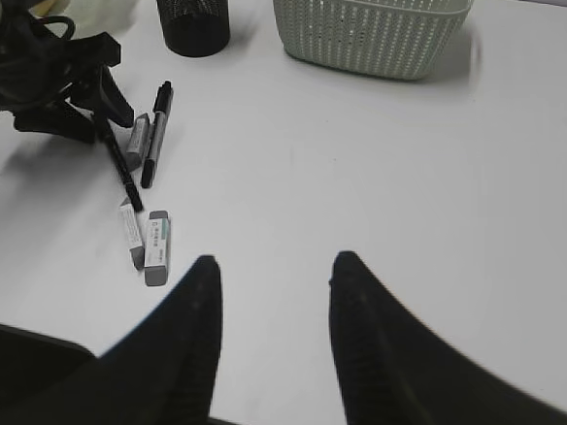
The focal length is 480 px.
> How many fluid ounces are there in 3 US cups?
There are 24 US fluid ounces in 3 US cups.
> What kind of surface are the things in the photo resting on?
They are on a plain, smooth white surface, like a tabletop.
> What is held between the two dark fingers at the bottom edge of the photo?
Nothing, it's empty
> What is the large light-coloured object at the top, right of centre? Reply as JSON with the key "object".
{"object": "basket"}
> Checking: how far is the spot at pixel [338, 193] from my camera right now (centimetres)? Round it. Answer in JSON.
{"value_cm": 40}
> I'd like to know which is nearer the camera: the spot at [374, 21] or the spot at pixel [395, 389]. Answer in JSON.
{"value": "spot at pixel [395, 389]"}
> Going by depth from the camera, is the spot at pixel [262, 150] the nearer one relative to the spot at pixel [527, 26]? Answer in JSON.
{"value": true}
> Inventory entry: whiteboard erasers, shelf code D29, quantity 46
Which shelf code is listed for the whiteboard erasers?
The whiteboard erasers are listed under shelf code D29.
